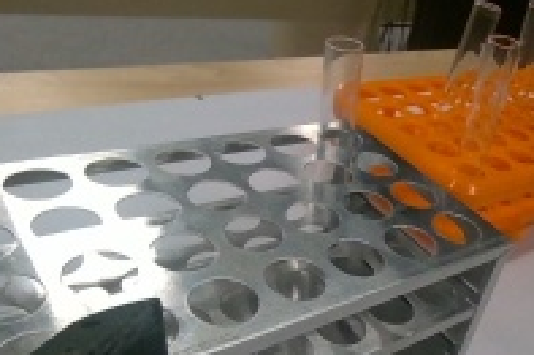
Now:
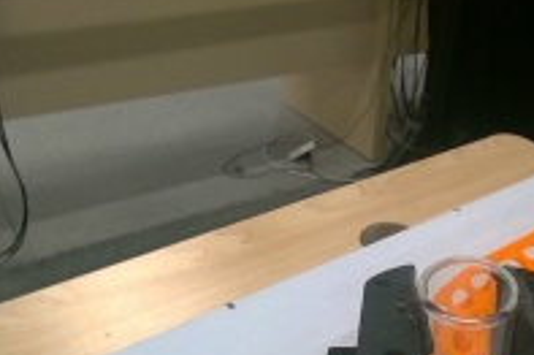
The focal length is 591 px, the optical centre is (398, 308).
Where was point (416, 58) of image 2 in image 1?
[402, 29]
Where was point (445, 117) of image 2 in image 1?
hidden
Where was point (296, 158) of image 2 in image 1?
hidden
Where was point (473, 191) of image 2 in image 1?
hidden
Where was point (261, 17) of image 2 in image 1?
out of view
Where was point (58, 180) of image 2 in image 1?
hidden
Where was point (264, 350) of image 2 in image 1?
[222, 127]
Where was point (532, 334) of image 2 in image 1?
on the gripper
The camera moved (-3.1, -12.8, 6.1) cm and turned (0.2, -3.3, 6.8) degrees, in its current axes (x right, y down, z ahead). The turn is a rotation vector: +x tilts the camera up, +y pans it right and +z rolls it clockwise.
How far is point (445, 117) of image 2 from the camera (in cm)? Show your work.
In image 1: hidden, so can't triangulate
Depth ≈ 142.5 cm
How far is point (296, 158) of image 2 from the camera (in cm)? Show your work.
In image 1: hidden, so can't triangulate
Depth ≈ 192.5 cm
